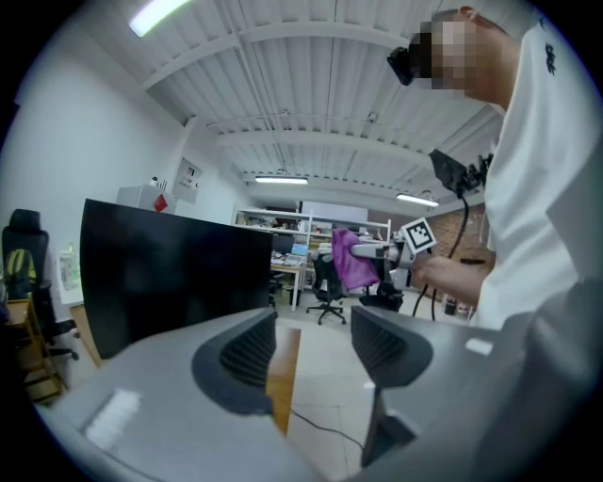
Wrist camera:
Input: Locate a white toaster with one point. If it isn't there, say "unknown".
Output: unknown
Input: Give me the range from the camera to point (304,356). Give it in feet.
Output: roughly 4ft
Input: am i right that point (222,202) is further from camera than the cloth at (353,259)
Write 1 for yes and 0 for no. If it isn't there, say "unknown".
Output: 1
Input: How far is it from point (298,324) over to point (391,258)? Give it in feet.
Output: roughly 6ft
